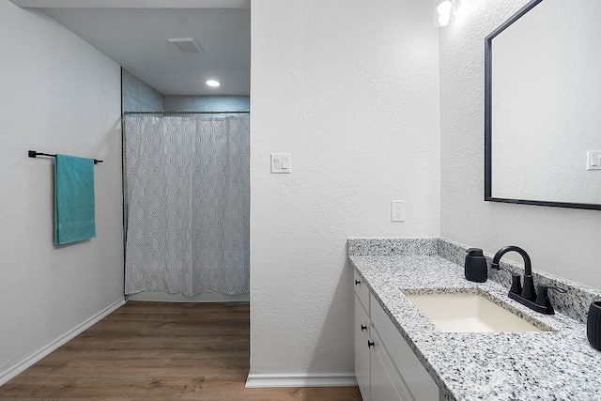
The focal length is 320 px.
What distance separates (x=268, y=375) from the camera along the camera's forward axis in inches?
73.3

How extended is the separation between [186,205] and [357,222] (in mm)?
1980

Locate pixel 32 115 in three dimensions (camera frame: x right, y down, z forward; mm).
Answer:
(-1841, -580, 2168)

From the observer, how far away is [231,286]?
3.18 m

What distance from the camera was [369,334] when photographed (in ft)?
4.48

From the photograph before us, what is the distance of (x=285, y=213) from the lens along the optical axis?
1840mm

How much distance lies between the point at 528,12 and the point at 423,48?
28.3 inches

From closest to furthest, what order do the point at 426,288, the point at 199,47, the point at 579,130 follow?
the point at 579,130 < the point at 426,288 < the point at 199,47

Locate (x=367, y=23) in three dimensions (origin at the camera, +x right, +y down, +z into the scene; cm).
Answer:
(39, -102, 182)

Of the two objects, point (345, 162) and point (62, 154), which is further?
point (62, 154)

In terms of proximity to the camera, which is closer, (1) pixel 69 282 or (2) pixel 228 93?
(1) pixel 69 282

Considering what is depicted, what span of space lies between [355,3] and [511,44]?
0.94 meters

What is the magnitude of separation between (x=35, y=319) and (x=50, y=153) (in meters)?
1.18

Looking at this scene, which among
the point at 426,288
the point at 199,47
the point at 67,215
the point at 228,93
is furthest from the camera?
the point at 228,93

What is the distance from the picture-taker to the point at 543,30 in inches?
42.3

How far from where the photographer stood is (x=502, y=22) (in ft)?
4.24

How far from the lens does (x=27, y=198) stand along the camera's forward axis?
2131mm

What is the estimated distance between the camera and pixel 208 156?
10.3ft

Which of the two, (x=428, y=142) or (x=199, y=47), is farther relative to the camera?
(x=199, y=47)

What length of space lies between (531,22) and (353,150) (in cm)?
94

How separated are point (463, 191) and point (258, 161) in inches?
43.7

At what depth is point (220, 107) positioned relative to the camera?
439 centimetres

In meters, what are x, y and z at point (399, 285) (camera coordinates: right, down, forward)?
(0.39, 0.33, 1.23)
